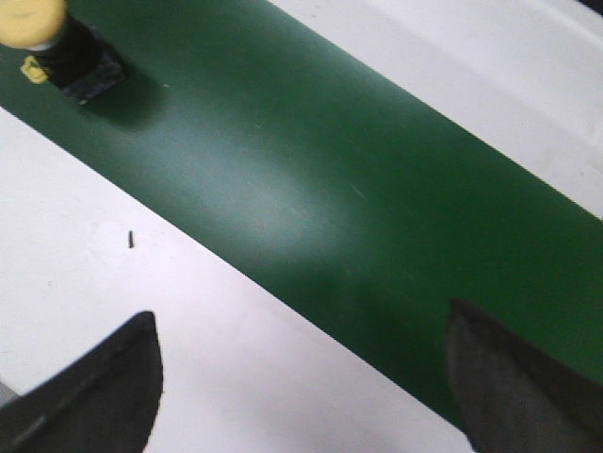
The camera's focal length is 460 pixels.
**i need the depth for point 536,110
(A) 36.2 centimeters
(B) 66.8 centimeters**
(A) 36.2 centimeters

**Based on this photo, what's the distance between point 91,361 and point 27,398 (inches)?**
0.5 inches.

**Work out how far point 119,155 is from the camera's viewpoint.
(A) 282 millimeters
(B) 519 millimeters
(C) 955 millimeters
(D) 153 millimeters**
(A) 282 millimeters

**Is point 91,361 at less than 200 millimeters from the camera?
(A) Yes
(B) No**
(A) Yes

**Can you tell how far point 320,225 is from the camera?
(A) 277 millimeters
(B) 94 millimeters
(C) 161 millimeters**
(A) 277 millimeters

